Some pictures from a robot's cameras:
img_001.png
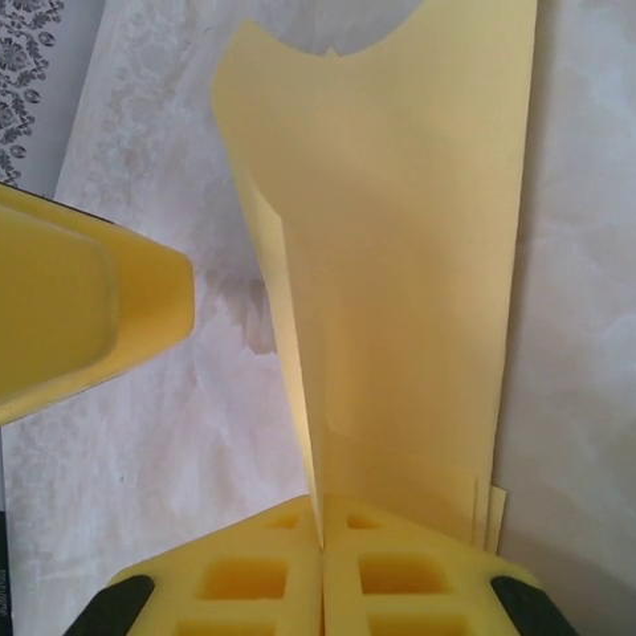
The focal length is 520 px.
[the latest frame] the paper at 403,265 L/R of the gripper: right
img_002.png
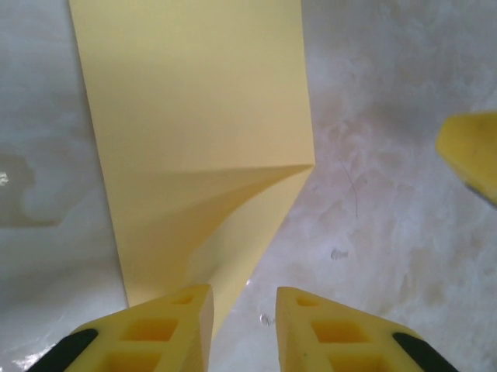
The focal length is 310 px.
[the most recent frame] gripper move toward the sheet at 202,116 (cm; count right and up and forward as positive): -2, 4, 5
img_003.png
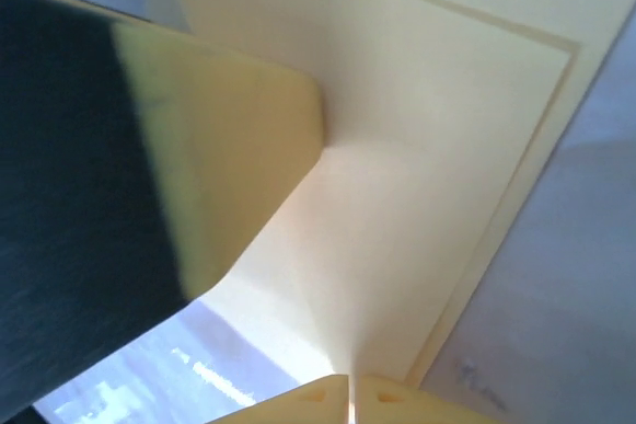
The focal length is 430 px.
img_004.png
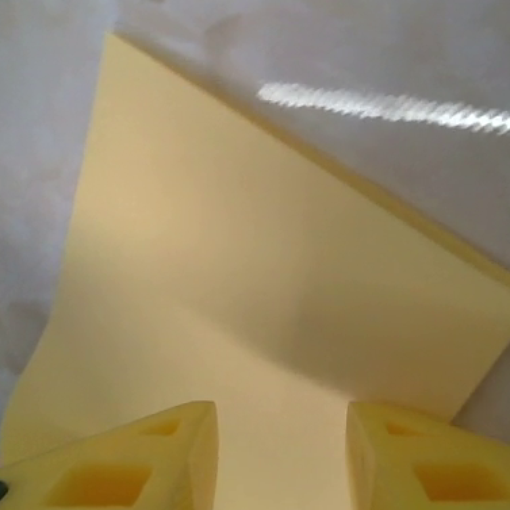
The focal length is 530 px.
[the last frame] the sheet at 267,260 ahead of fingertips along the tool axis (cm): 2
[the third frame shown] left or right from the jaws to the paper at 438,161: right
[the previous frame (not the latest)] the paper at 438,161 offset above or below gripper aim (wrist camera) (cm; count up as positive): 5
